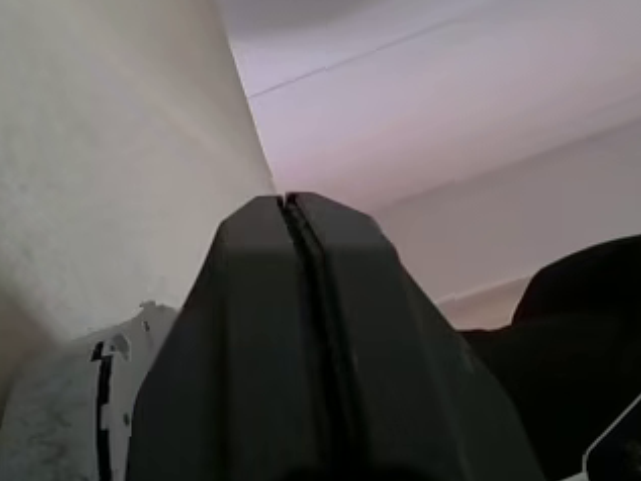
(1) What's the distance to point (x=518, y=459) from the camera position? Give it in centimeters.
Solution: 6.7 centimeters
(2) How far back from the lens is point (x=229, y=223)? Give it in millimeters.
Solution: 85 millimeters
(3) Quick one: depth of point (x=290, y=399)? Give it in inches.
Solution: 2.5 inches
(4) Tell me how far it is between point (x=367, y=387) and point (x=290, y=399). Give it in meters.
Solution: 0.006 meters
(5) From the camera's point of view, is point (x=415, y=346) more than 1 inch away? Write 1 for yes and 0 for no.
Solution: 1
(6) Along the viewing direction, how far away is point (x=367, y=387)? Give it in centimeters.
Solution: 6.5 centimeters
